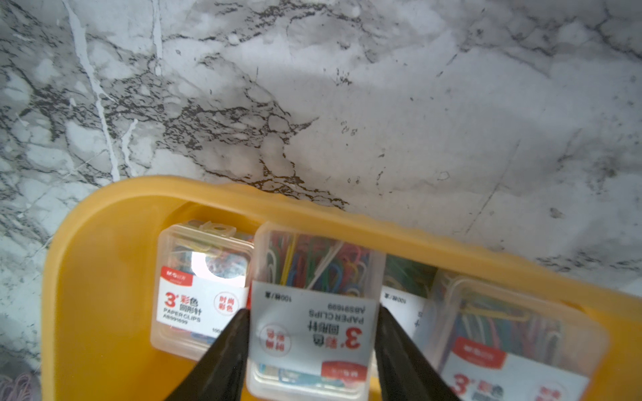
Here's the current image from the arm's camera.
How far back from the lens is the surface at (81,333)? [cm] 9.0 centimetres
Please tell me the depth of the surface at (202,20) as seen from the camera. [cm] 12.5 centimetres
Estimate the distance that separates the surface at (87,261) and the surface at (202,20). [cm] 12.3 centimetres
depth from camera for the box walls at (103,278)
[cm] 9.3 centimetres
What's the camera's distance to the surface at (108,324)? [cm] 10.0 centimetres
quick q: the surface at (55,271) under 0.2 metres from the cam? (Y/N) Y
